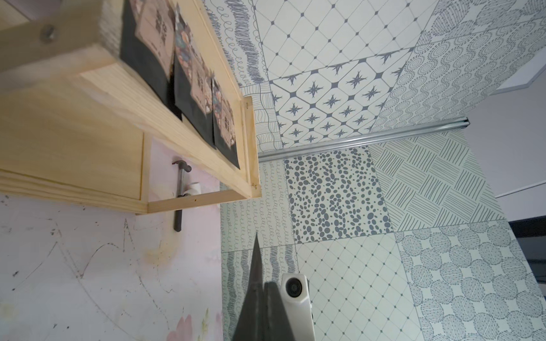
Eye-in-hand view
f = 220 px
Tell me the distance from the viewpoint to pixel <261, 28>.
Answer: 41.4 cm
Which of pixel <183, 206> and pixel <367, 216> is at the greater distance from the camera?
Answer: pixel <367, 216>
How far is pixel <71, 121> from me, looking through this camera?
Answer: 26.1 cm
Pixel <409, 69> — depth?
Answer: 57.5 cm
